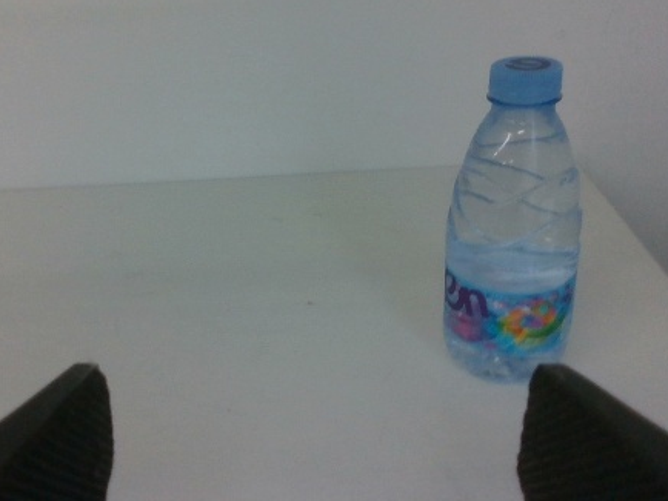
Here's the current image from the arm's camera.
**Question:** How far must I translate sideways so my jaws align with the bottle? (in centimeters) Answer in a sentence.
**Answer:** The side-to-side move that centers the gripper on the bottle is 10.6cm right.

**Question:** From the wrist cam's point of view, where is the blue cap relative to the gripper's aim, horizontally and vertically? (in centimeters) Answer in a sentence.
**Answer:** To face the blue cap head-on, the hand should translate 10.2cm right and 2.4cm up.

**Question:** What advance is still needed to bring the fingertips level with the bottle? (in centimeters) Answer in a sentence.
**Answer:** Only counting the approach direction, the bottle is forward of the fingertip plane by 21.7cm.

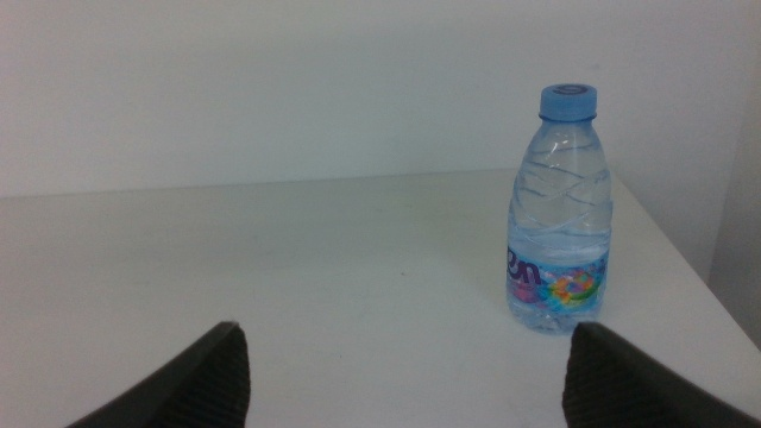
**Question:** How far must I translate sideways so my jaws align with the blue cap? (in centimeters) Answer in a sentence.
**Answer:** The side-to-side move that centers the gripper on the blue cap is 10.2cm right.

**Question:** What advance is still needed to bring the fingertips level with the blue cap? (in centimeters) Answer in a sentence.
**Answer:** Only counting the approach direction, the blue cap is forward of the fingertip plane by 21.7cm.

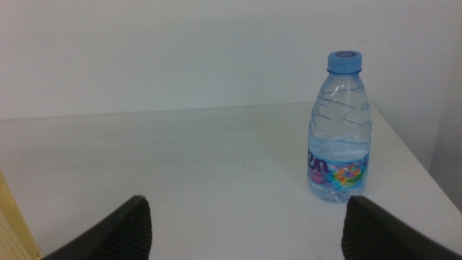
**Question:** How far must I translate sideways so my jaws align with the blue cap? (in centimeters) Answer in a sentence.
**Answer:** The side-to-side move that centers the gripper on the blue cap is 10.2cm right.

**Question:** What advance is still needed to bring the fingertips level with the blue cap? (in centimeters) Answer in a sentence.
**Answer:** Only counting the approach direction, the blue cap is forward of the fingertip plane by 21.7cm.

